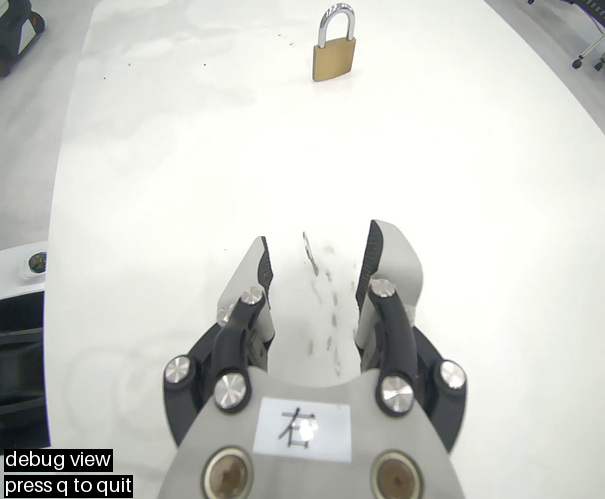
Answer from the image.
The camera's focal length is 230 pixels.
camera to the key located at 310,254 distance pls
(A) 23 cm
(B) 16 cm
(B)
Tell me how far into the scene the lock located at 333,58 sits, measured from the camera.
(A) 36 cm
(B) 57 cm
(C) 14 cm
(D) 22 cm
(D)
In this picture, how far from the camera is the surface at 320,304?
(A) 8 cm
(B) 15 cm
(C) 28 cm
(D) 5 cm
(B)
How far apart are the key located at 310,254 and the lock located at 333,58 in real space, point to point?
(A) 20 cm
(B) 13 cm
(A)
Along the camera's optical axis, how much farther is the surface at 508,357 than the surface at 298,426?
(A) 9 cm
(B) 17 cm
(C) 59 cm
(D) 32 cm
(A)
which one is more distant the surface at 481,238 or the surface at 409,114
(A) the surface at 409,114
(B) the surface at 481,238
(A)
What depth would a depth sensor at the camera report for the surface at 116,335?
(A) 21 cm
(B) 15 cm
(B)
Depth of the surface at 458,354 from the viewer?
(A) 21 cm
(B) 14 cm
(B)
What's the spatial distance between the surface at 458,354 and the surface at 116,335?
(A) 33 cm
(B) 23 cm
(B)
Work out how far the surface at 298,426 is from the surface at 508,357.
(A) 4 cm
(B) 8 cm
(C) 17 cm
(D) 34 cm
(C)
